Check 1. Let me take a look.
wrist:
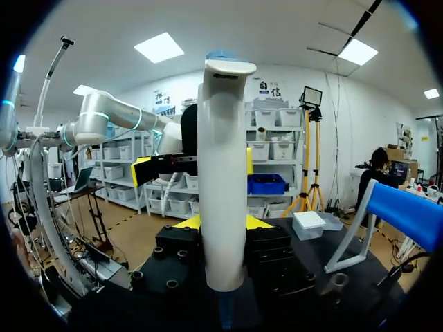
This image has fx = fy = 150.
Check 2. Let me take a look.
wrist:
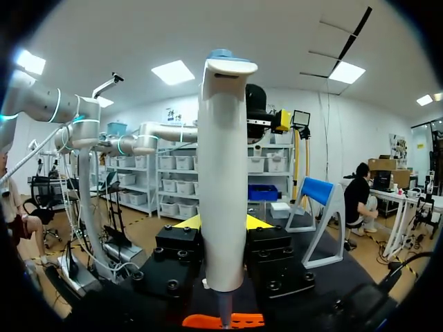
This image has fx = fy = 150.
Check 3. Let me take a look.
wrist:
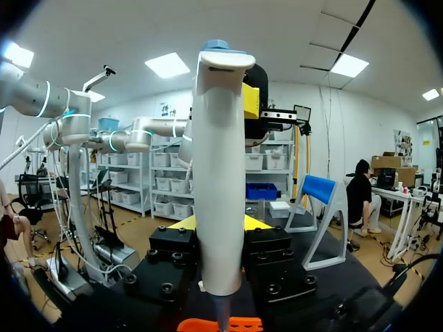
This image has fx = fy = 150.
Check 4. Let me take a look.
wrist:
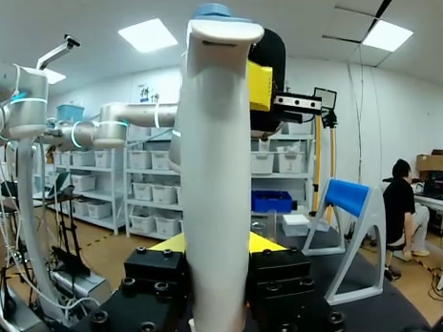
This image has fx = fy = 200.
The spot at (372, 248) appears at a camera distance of 1.87m.
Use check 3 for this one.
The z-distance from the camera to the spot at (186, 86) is 2.87m.
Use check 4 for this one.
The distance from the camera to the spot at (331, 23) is 1.59m.
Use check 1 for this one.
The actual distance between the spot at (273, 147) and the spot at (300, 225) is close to 1.36m.
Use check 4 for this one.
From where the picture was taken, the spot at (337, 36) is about 1.82m away.
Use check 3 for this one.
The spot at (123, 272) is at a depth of 0.77m.
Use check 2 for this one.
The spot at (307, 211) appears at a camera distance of 2.30m.
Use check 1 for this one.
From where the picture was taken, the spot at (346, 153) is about 1.96m away.
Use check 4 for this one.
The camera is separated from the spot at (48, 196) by 1.20m.
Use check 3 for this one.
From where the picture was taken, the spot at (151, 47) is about 1.51m away.
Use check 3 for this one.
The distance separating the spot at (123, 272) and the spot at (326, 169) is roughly 3.21m.
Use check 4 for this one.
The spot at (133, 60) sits 2.65m from the camera.
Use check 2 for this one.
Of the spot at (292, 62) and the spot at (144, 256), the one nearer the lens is the spot at (144, 256).
